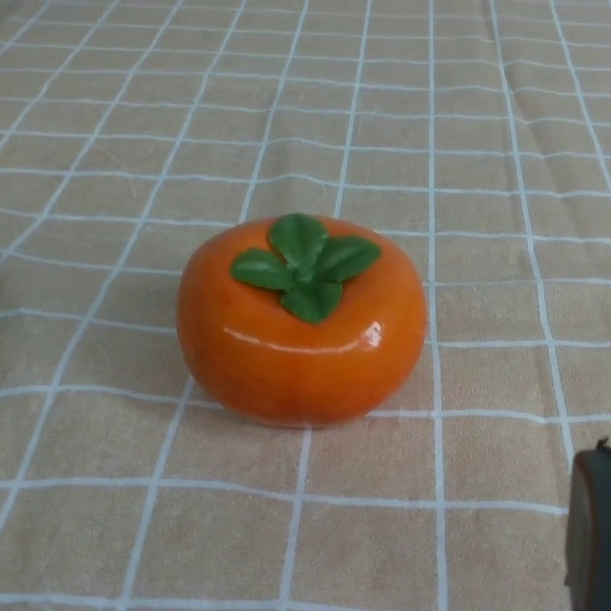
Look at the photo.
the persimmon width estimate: 86 millimetres
